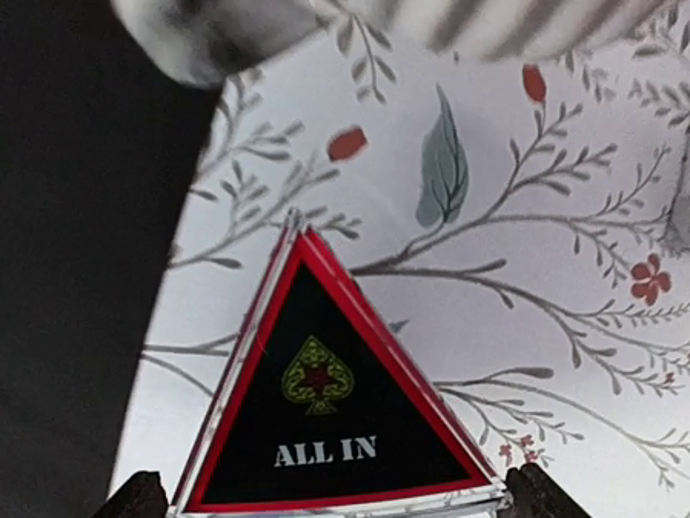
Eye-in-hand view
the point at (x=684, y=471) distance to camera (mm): 140
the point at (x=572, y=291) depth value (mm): 128
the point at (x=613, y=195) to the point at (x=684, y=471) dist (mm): 99
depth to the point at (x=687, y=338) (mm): 133
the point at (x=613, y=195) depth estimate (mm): 125
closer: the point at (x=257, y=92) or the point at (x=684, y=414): point at (x=257, y=92)
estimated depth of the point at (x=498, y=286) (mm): 125
